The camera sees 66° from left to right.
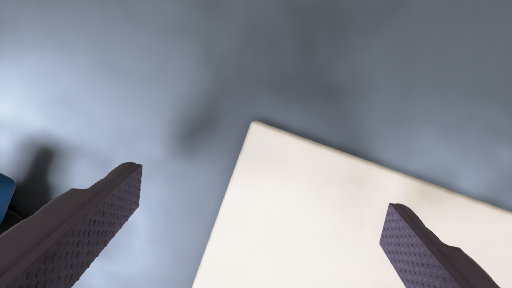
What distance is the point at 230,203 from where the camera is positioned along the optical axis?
0.233 m

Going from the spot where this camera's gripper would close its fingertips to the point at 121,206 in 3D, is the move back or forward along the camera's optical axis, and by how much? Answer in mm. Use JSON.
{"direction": "back", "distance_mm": 29}

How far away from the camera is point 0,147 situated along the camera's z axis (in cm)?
23.5

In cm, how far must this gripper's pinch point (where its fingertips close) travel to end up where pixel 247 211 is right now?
3.1

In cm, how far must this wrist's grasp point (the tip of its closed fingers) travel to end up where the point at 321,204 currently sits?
4.4

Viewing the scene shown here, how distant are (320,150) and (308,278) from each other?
82 millimetres

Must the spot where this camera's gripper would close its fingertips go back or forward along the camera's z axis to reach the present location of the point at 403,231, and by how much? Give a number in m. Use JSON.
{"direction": "back", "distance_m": 0.026}

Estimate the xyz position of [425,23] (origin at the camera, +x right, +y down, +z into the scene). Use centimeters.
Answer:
(9.3, -6.6, 21.4)

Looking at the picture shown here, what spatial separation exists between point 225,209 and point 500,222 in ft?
0.536

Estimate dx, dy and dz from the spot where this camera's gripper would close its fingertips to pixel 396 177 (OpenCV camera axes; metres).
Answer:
(0.078, -0.012, 0.021)

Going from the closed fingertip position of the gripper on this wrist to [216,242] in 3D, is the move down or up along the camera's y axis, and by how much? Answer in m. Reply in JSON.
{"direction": "down", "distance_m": 0.028}

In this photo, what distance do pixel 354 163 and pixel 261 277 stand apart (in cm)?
9.1

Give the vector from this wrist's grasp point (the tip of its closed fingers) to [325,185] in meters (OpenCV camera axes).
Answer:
(0.037, -0.008, 0.023)

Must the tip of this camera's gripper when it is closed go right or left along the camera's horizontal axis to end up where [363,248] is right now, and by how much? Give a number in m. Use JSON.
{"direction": "right", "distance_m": 0.062}

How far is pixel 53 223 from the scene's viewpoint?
126mm

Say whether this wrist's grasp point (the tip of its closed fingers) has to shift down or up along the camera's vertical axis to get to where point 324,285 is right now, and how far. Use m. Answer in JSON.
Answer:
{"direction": "down", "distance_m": 0.056}

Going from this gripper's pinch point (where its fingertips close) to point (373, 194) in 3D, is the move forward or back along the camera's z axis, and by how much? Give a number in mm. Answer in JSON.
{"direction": "forward", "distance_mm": 24}

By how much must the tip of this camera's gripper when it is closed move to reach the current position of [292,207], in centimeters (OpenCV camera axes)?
(1.8, 0.6, 2.7)

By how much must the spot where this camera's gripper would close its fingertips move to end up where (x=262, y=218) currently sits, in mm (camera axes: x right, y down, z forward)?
(0, 13, 29)

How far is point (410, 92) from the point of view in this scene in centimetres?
22.2
